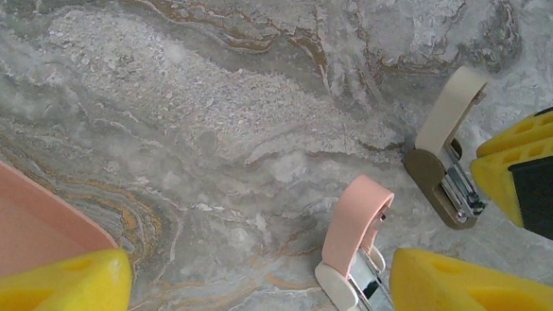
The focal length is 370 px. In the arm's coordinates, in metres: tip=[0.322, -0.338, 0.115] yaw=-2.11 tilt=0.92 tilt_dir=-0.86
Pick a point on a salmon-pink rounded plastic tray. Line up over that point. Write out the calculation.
Salmon-pink rounded plastic tray: pixel (9, 228)
Where the gripper would land: (182, 278)
Gap right in the image ≈ -0.075 m
Gap up in the image ≈ 0.018 m
Image right, in the arm's axes = (cos(yaw), sin(yaw)) = (cos(-2.11), sin(-2.11)) = (-0.513, -0.858)
Image up, in the arm's axes = (-sin(yaw), cos(yaw)) = (0.858, -0.513)
Move = gap right × image right + gap up × image up = -0.075 × (-0.513, -0.858) + 0.018 × (0.858, -0.513) = (0.054, 0.055) m
Goal = tip + move = (0.322, -0.338) + (0.054, 0.055) = (0.376, -0.283) m
Distance to move = √(0.054² + 0.055²) = 0.077 m
Lined up to begin with (within 0.02 m)? 0.077 ≥ 0.02, so no
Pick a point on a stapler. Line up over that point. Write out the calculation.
Stapler: pixel (350, 268)
Where the gripper would land: (182, 278)
Gap right in the image ≈ 0.080 m
Gap up in the image ≈ 0.005 m
Image right, in the arm's axes = (cos(yaw), sin(yaw)) = (cos(-2.11), sin(-2.11)) = (-0.513, -0.858)
Image up, in the arm's axes = (-sin(yaw), cos(yaw)) = (0.858, -0.513)
Move = gap right × image right + gap up × image up = 0.080 × (-0.513, -0.858) + 0.005 × (0.858, -0.513) = (-0.037, -0.071) m
Goal = tip + move = (0.322, -0.338) + (-0.037, -0.071) = (0.285, -0.409) m
Distance to move = √((-0.037)² + (-0.071)²) = 0.080 m
Lined up to begin with (within 0.02 m)? 0.080 ≥ 0.02, so no
